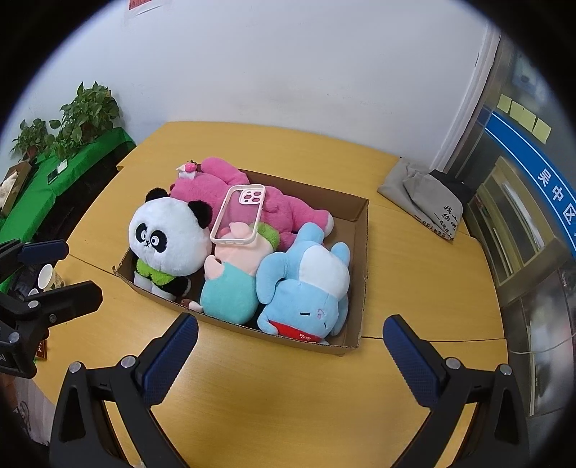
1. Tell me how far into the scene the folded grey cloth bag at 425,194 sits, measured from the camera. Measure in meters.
0.601 meters from the camera.
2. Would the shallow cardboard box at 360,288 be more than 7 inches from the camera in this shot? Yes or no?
yes
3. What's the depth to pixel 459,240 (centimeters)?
I'd estimate 57.7 centimeters.
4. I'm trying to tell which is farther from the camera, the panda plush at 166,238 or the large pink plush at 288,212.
The large pink plush is the farther one.
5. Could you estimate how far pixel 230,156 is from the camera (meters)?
Roughly 0.624 meters from the viewpoint.
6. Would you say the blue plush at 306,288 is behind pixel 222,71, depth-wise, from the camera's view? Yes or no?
no
